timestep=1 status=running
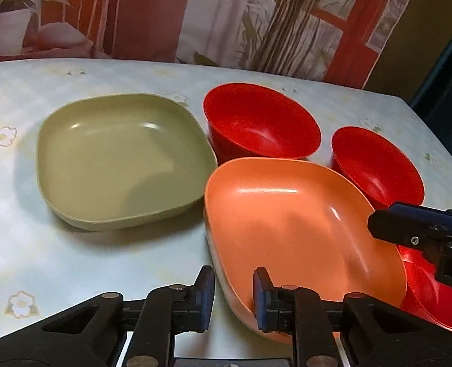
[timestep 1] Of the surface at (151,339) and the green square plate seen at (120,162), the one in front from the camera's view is the surface at (151,339).
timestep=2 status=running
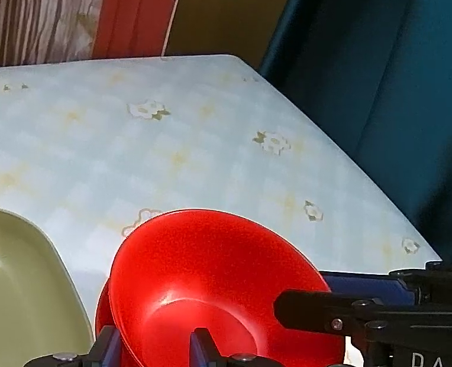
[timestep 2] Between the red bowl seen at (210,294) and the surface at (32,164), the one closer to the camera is the red bowl seen at (210,294).
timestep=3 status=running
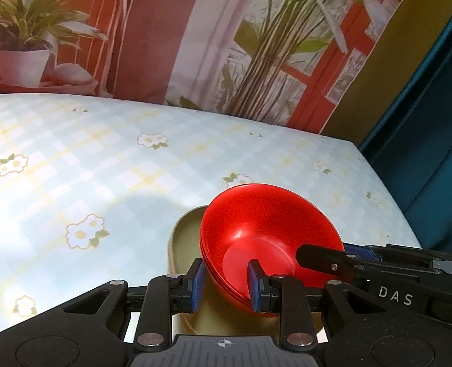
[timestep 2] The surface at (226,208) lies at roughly 34cm from the camera.
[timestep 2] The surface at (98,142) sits 35cm from the camera.
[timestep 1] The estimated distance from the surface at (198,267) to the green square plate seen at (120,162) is 11cm.
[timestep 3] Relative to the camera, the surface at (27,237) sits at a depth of 16cm.
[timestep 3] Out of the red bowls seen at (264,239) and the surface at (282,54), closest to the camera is the red bowls seen at (264,239).
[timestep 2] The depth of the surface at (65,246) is 26cm.
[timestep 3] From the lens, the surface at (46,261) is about 15cm away.
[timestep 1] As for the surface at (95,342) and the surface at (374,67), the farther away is the surface at (374,67).
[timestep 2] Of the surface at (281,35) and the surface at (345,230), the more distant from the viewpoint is the surface at (281,35).
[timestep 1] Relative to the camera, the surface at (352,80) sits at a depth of 53cm.
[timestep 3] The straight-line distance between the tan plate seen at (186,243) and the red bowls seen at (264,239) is 6cm.
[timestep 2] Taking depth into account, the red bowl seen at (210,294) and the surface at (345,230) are 22cm apart.
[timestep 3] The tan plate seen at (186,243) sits 18cm from the camera.
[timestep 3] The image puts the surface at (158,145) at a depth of 31cm.
